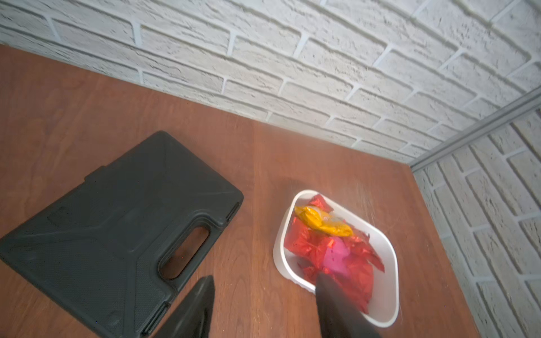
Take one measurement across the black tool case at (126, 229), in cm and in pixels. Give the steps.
True span ≈ 18.6 cm
Edges: (74, 188), (188, 278)
Span in the image = √((188 − 74)² + (278 − 188)²) = 145 px
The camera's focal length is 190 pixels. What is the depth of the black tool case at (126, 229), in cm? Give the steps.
Depth = focal length × true span / span in the image = 190 × 18.6 / 145 = 24.4 cm
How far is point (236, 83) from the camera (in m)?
0.460
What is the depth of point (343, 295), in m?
0.077
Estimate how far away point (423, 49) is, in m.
0.398
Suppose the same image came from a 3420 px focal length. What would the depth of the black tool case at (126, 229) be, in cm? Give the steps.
Depth = focal length × true span / span in the image = 3420 × 18.6 / 145 = 438.7 cm
